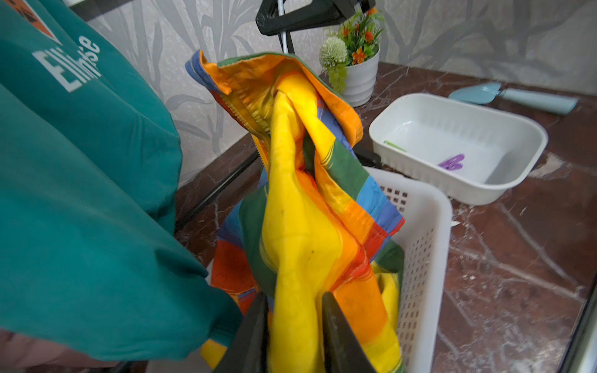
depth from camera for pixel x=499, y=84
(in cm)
The z-distance from the camera to pixel x=499, y=84 is 46.2 centimeters.

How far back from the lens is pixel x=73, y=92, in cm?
The estimated depth of pixel x=73, y=92 from the camera is 15.5 centimeters.

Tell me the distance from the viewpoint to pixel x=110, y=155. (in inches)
Along the camera's viewing axis, pixel x=110, y=155 is 7.1 inches out.

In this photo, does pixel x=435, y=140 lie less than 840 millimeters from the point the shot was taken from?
Yes.

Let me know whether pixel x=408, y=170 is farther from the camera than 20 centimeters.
Yes.

